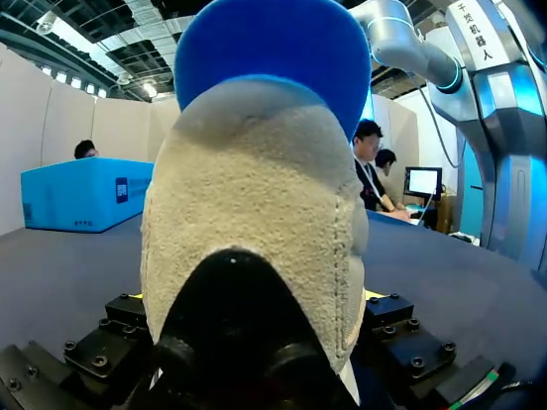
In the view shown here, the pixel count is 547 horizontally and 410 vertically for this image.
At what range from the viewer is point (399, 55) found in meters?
0.308

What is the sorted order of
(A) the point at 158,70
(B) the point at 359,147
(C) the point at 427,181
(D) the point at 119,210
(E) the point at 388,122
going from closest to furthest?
(D) the point at 119,210 → (B) the point at 359,147 → (C) the point at 427,181 → (E) the point at 388,122 → (A) the point at 158,70

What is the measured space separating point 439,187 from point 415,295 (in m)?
2.374

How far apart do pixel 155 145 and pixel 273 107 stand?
290.0 centimetres

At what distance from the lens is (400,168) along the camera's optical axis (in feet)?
7.602

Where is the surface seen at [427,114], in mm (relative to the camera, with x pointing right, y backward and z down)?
(2324, -2281, -1339)

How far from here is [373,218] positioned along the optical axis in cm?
45.2

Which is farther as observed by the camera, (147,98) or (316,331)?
(147,98)

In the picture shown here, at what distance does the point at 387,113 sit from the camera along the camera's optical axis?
7.108 ft

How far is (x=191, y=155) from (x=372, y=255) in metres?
0.256

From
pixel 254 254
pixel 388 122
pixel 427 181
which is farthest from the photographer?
pixel 388 122

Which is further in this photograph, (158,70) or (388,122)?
(158,70)

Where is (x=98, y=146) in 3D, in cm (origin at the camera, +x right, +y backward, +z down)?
(-207.0, -177.7, -71.4)

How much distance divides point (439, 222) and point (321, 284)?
109.67 inches

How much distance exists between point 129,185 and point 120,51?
4.772 m

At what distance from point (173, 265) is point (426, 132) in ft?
11.163

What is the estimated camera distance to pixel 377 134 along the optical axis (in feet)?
3.830

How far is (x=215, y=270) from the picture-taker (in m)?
0.045

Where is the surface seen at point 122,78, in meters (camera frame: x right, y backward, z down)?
(-3.625, -3.408, -3.119)

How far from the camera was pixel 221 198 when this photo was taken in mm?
50

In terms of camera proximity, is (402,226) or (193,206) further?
(402,226)

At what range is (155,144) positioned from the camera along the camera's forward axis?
237.4 cm

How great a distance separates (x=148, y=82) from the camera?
3.886 meters
